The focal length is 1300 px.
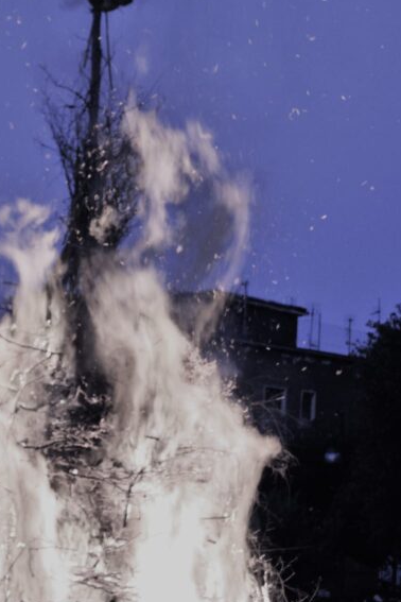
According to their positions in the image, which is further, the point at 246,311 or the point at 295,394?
the point at 295,394

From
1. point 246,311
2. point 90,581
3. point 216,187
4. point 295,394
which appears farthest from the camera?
point 295,394

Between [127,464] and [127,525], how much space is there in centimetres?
57

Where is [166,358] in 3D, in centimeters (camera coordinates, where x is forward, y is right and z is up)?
(1284, -34, -57)

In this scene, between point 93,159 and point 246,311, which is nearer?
point 93,159

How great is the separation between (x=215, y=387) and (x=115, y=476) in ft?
4.65

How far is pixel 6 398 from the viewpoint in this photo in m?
12.8

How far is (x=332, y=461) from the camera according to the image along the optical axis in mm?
31294

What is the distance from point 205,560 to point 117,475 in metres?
1.13

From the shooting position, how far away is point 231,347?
50.1ft

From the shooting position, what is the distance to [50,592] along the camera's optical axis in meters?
11.9

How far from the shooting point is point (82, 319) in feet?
43.1

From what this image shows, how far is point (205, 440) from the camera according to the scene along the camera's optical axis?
1251cm

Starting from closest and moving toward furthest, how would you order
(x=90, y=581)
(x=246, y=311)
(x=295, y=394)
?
(x=90, y=581) < (x=246, y=311) < (x=295, y=394)

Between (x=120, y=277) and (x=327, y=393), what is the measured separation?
3300cm

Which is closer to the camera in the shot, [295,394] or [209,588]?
[209,588]

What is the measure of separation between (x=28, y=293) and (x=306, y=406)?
106 feet

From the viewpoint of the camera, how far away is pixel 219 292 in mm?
13916

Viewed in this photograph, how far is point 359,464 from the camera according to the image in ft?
87.9

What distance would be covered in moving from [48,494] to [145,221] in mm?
3066

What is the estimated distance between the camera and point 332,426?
135 feet

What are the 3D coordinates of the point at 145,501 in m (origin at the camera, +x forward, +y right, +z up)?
(12.17, -0.51, -1.87)

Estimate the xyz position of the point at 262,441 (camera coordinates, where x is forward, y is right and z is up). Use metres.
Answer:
(12.73, 0.60, -1.37)
